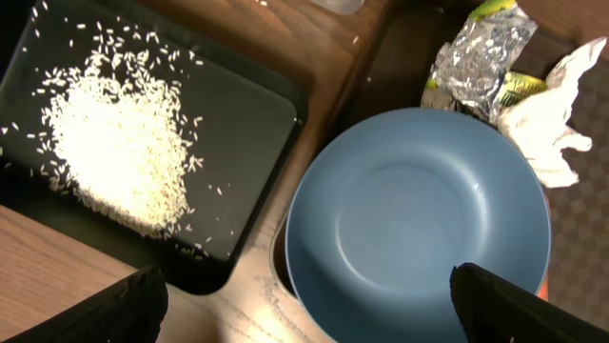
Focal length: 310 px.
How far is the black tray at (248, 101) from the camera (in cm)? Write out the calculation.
Actual span ≈ 19.8 cm
Edges: (71, 235), (172, 23)
Span in the image = √((172 − 71)² + (235 − 23)²) = 235 px
Depth = focal length × actual span / span in the image = 310 × 19.8 / 235 = 26.1 cm
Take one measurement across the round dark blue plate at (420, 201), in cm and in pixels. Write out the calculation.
Actual span ≈ 19.8 cm
Edges: (287, 225), (549, 225)
Span in the image = 549 − 287 = 262 px
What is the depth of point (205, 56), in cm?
26.7
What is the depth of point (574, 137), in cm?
24.9
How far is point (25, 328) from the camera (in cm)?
28.8
